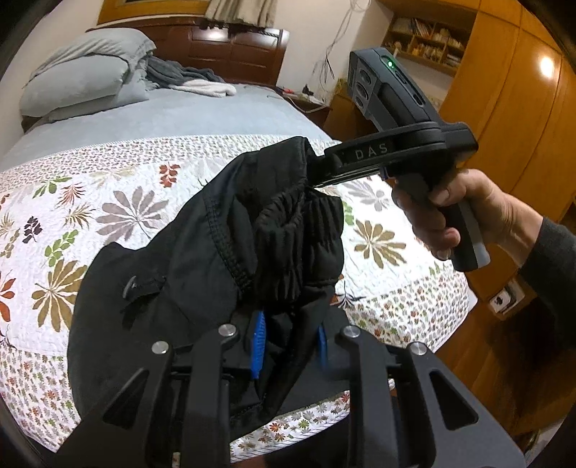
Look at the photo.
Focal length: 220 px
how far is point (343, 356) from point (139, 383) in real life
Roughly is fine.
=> 7 centimeters
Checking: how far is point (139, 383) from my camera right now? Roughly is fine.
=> 5 centimeters
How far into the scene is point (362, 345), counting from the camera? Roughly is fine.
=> 7 centimeters
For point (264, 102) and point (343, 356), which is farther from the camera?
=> Point (264, 102)
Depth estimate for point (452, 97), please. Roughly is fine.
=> 100 centimeters
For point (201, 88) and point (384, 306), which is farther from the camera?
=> Point (201, 88)
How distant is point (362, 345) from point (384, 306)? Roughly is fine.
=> 32 centimeters
